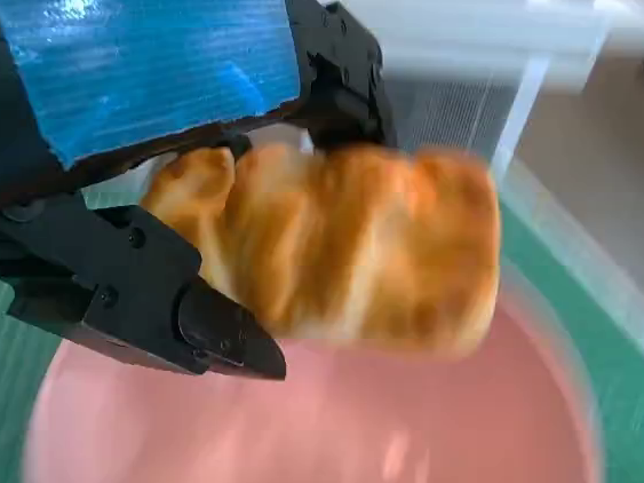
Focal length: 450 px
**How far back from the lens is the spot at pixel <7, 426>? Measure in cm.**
About 22.5cm from the camera.

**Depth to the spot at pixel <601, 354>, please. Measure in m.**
Looks like 0.269m.

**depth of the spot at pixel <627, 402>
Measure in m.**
It's about 0.250m away.

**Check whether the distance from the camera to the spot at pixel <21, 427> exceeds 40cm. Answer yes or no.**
No.

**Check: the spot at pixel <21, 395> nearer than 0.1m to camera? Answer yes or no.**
No.

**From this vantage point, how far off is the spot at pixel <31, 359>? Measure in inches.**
I'd say 9.8in.

